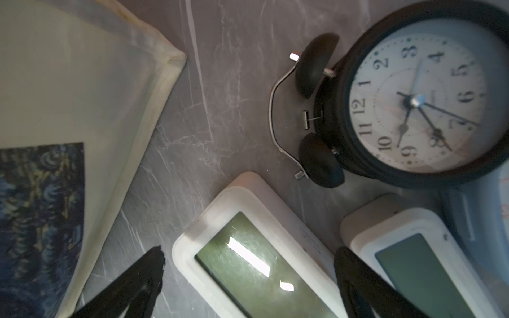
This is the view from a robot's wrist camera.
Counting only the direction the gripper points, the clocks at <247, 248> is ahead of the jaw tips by 0.9 cm.
